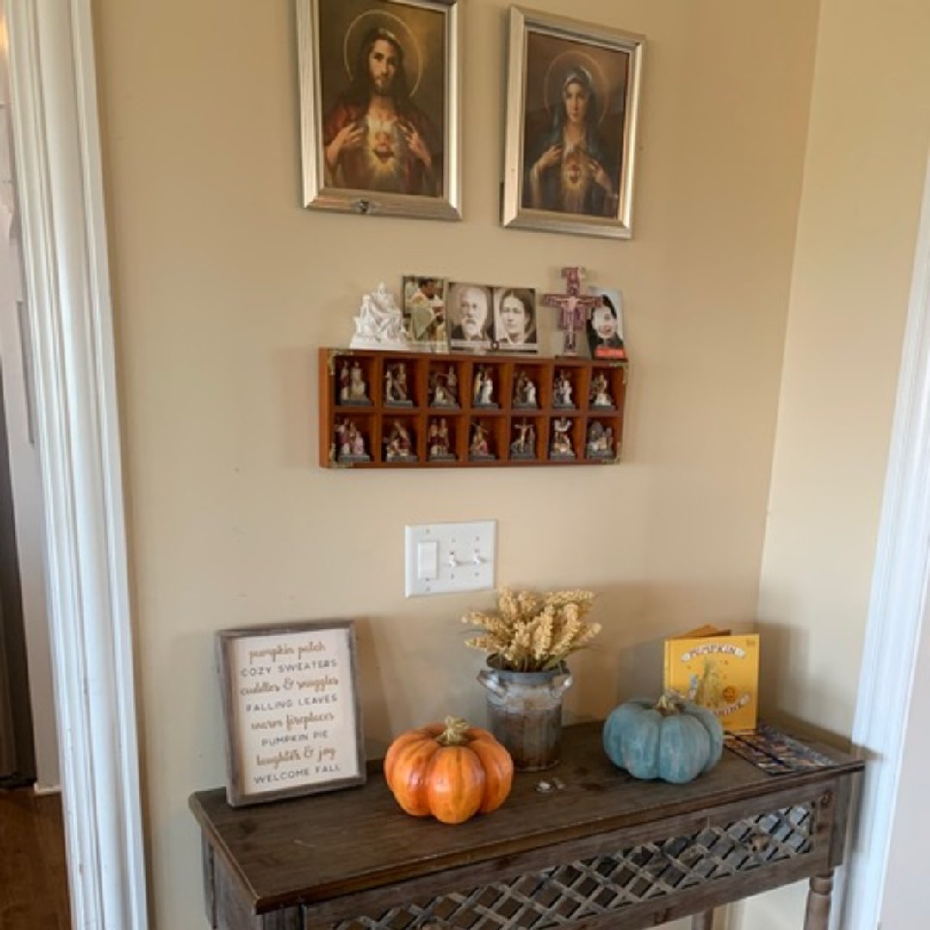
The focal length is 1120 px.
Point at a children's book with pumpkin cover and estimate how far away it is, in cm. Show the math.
Position in the image: (716, 673)
Edge pixels: (680, 635), (756, 714)
Size in pixels = √((756 - 680)² + (714 - 635)²) = 110 px
Real size ≈ 18.0 cm
Distance = focal length × real size / size in pixels = 1120 × 18.0 / 110 = 183.3 cm
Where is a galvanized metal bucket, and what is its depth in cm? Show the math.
Position in the image: (527, 713)
Edge pixels: (517, 672), (539, 769)
Size in pixels = √((539 - 517)² + (769 - 672)²) = 99 px
Real size ≈ 15.1 cm
Distance = focal length × real size / size in pixels = 1120 × 15.1 / 99 = 170.8 cm
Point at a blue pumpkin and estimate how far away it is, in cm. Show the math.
Position in the image: (663, 739)
Edge pixels: (603, 733), (722, 744)
Size in pixels = √((722 - 603)² + (744 - 733)²) = 120 px
Real size ≈ 17.9 cm
Distance = focal length × real size / size in pixels = 1120 × 17.9 / 120 = 167.1 cm
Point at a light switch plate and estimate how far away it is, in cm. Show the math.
Position in the image: (450, 557)
Edge pixels: (405, 568), (496, 546)
Size in pixels = √((496 - 405)² + (568 - 546)²) = 94 px
Real size ≈ 14.7 cm
Distance = focal length × real size / size in pixels = 1120 × 14.7 / 94 = 175.1 cm
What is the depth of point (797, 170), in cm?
191.6
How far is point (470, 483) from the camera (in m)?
1.756
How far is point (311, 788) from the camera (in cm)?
161.0
